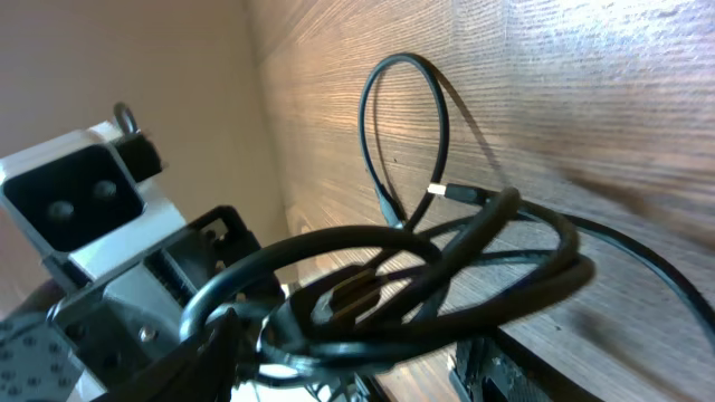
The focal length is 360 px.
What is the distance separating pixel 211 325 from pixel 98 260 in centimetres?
12.6

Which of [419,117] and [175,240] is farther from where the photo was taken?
[419,117]

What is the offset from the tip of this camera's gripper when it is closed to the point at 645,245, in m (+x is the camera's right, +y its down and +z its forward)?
(0.110, -0.018, 0.041)

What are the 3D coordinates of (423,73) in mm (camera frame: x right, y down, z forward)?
(44, -81, 230)

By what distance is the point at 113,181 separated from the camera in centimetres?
16.6

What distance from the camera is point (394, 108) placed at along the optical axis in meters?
0.279

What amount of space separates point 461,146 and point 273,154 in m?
0.633

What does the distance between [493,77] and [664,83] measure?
76mm

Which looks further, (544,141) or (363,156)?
(363,156)

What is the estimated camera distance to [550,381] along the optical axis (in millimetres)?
61

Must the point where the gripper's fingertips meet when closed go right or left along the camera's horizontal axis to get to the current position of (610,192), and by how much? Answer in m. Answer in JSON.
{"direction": "right", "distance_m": 0.102}

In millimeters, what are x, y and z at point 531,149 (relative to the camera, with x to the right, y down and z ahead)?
(85, -24, 172)

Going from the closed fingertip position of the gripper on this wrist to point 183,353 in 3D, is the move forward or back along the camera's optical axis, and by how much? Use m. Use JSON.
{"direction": "back", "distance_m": 0.026}

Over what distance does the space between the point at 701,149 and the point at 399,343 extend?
116mm

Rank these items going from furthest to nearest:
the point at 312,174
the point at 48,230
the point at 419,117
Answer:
the point at 312,174 → the point at 419,117 → the point at 48,230

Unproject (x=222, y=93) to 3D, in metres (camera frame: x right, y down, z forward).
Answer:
(-0.265, -0.216, 0.731)

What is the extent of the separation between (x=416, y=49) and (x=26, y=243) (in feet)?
2.653

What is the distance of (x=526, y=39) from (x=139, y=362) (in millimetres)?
238

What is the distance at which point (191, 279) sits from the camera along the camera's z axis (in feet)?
0.515

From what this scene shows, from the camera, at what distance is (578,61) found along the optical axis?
142mm

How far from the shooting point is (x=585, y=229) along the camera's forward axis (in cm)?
15.4

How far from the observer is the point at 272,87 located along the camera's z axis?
0.660m

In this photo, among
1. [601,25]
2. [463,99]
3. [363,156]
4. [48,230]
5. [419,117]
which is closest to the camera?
[601,25]

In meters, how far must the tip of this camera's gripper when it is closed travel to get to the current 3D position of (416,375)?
0.319

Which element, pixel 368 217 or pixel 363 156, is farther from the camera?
pixel 368 217

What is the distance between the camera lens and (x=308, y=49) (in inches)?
16.69

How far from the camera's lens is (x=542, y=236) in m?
0.178
